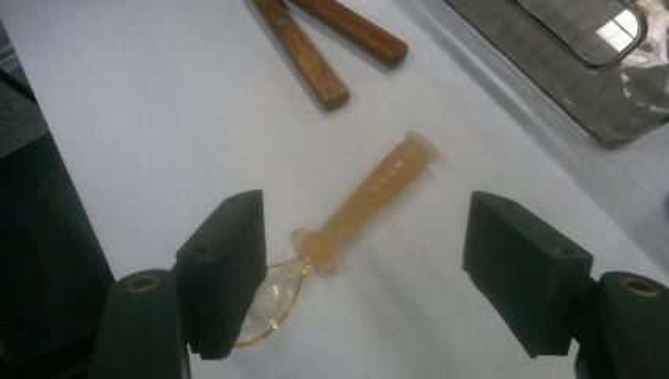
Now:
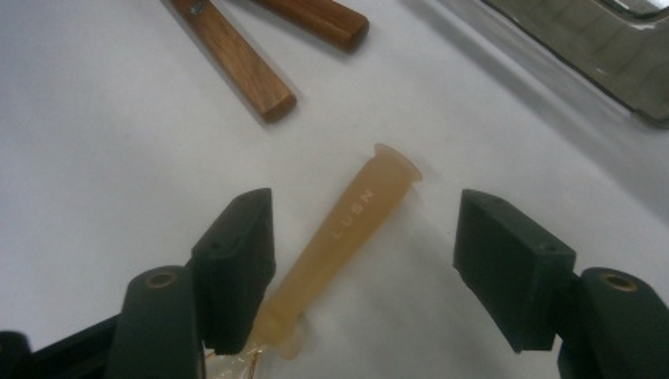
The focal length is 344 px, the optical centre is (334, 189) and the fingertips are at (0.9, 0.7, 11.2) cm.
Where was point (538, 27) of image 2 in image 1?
[530, 68]
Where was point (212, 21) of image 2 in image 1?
[293, 32]
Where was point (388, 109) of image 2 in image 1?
[416, 112]
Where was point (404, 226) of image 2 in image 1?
[419, 195]
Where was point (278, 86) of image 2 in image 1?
[338, 84]
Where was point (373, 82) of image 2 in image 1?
[406, 92]
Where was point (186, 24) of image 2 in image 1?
[271, 31]
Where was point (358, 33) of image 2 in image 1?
[400, 55]
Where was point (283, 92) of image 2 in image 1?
[341, 89]
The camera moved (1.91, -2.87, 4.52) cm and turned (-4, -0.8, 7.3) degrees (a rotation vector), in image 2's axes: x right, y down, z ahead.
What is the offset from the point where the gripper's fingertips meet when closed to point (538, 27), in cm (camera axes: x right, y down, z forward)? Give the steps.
Match in image 1: (530, 68)
Lens distortion: small
With the camera's turn undone = (530, 68) rotated by (4, 0.8, -7.3) degrees = (523, 14)
Shift in x = 523 − 538 = -15 px
Pixels from centre = 523 − 334 = 189 px
Depth = (focal length × move right − pixels from centre × move ahead) ÷ shift = (344 × 1.91 − 189 × 4.52) ÷ (-15) = (657.04 − 854.28) ÷ (-15) = -197.24 ÷ (-15) = 13.1 cm
Right of the camera = (x − centre x) × depth ÷ focal length = (538 − 334) × 13.1 ÷ 344 = 7.8 cm
Down from the camera = (y − centre y) × depth ÷ focal length = (27 − 189) × 13.1 ÷ 344 = -6.2 cm
From the fingertips = (right, down, depth) − fingertips = (7.8, -6.2, 13.1) − (0.9, 0.7, 11.2) = (6.9, -6.9, 1.9) cm
Is that point where the fingertips would close? no
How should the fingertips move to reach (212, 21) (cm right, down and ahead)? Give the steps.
Match in image 1: (293, 32)
Lens distortion: small
With the camera's turn undone = (293, 32) rotated by (4, 0.8, -7.3) degrees = (275, 9)
Shift in x = 275 − 212 = 63 px
Pixels from centre = 275 − 334 = -59 px
Depth = (focal length × move right − pixels from centre × move ahead) ÷ shift = (344 × 1.91 − (-59) × 4.52) ÷ 63 = (657.04 − (-266.68)) ÷ 63 = 923.72 ÷ 63 = 14.7 cm
Right of the camera = (x − centre x) × depth ÷ focal length = (212 − 334) × 14.7 ÷ 344 = -5.2 cm
Down from the camera = (y − centre y) × depth ÷ focal length = (21 − 189) × 14.7 ÷ 344 = -7.2 cm
From the fingertips = (right, down, depth) − fingertips = (-5.2, -7.2, 14.7) − (0.9, 0.7, 11.2) = (-6.1, -7.9, 3.5) cm
Is that point where the fingertips would close? no
